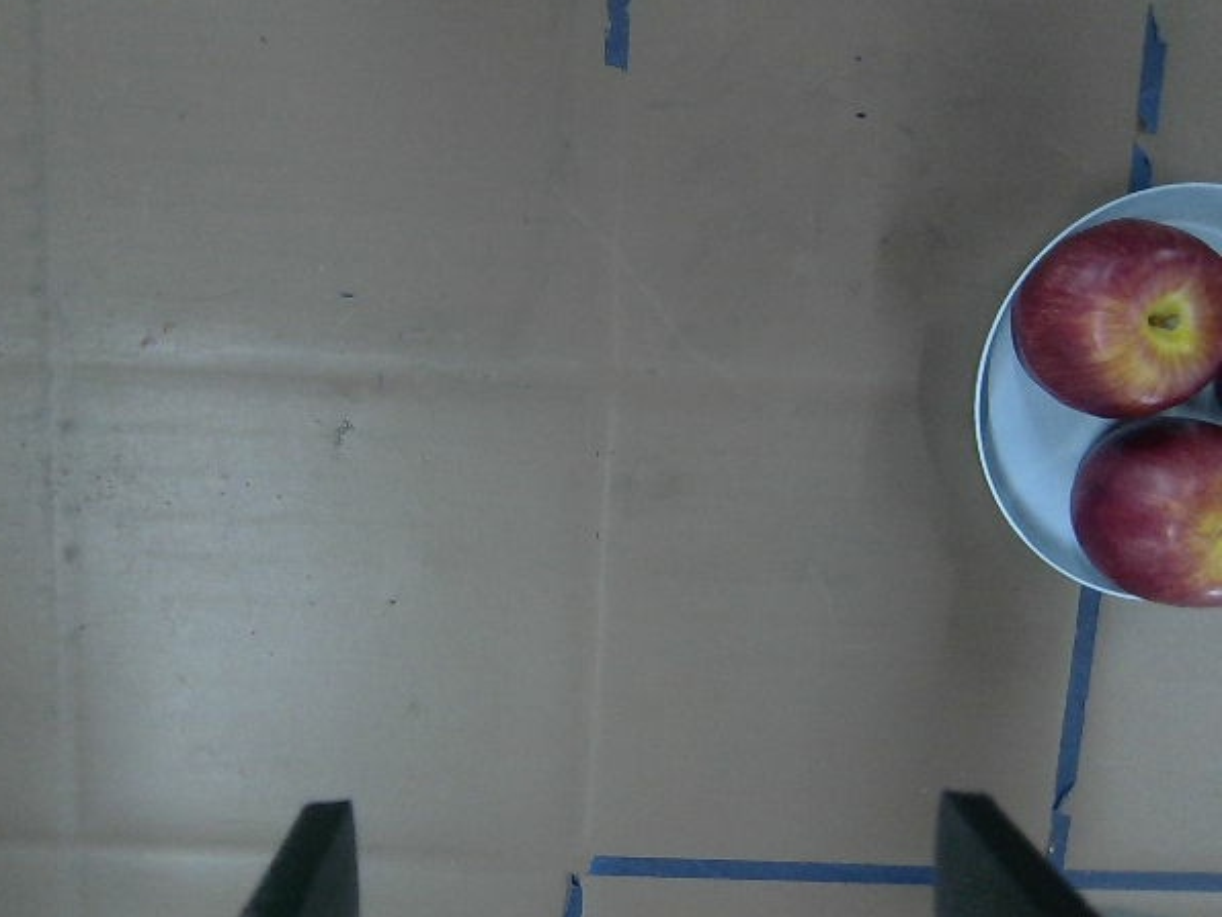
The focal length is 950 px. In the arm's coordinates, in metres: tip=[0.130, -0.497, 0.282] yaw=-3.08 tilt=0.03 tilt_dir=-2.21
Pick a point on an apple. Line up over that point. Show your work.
Apple: at (1120, 310)
Going straight down, the gripper lands at: (588, 556)
Offset right in the picture ≈ 0.202 m
Offset up in the picture ≈ 0.102 m
Picture right, in the arm's axes = (cos(yaw), sin(yaw)) = (cos(-3.08), sin(-3.08)) = (-0.998, -0.062)
Picture up, in the arm's axes = (-sin(yaw), cos(yaw)) = (0.062, -0.998)
Move = offset right × picture right + offset up × picture up = 0.202 × (-0.998, -0.062) + 0.102 × (0.062, -0.998) = (-0.195, -0.114) m
Target = tip + move = (0.130, -0.497) + (-0.195, -0.114) = (-0.065, -0.611) m
Distance to move = √((-0.195)² + (-0.114)²) = 0.226 m
Lined up already (within 0.02 m)? 0.226 ≥ 0.02, so no
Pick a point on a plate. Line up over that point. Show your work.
Plate: at (1032, 444)
Going straight down, the gripper lands at: (588, 556)
Offset right in the picture ≈ 0.201 m
Offset up in the picture ≈ 0.049 m
Picture right, in the arm's axes = (cos(yaw), sin(yaw)) = (cos(-3.08), sin(-3.08)) = (-0.998, -0.062)
Picture up, in the arm's axes = (-sin(yaw), cos(yaw)) = (0.062, -0.998)
Move = offset right × picture right + offset up × picture up = 0.201 × (-0.998, -0.062) + 0.049 × (0.062, -0.998) = (-0.198, -0.061) m
Target = tip + move = (0.130, -0.497) + (-0.198, -0.061) = (-0.068, -0.558) m
Distance to move = √((-0.198)² + (-0.061)²) = 0.207 m
Lined up already (within 0.02 m)? 0.207 ≥ 0.02, so no
